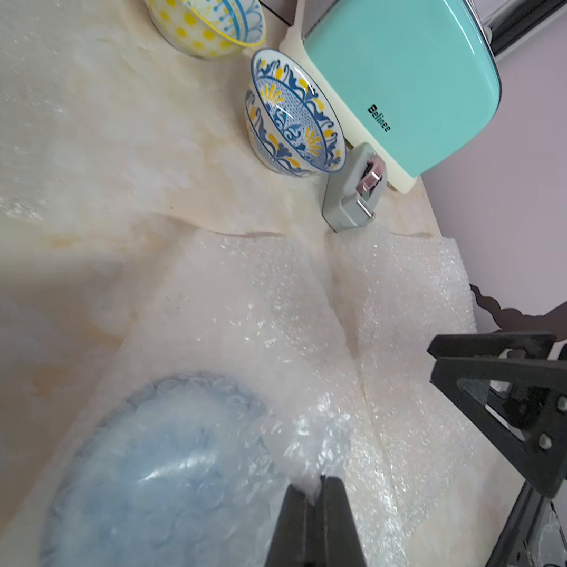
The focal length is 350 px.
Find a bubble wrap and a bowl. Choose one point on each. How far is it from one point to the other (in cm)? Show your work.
Bubble wrap: pixel (401, 299), depth ~ 47.8 cm
Bowl: pixel (285, 143), depth ~ 30.2 cm
Difference across the image ~ 19.0 cm
Depth difference = 47.8 - 30.2 = 17.6 cm
Total distance = sqrt(difference across the image**2 + depth difference**2) = sqrt(19.0**2 + 17.6**2) = 25.9 cm
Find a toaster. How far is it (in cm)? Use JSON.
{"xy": [397, 60], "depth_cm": 40.5}
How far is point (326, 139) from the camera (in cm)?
38.2
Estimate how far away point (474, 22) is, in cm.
37.8
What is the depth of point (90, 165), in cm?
22.2
